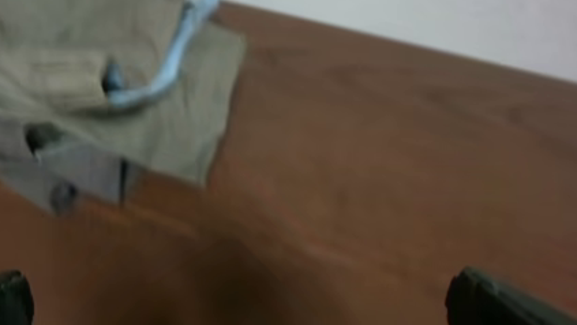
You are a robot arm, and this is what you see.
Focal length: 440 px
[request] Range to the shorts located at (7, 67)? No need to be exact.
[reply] 27 cm
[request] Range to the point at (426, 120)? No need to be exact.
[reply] 49 cm
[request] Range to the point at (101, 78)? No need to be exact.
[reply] 27 cm
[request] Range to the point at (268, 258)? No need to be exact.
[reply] 33 cm
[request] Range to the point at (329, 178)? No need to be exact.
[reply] 40 cm
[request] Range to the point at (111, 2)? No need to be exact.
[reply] 38 cm
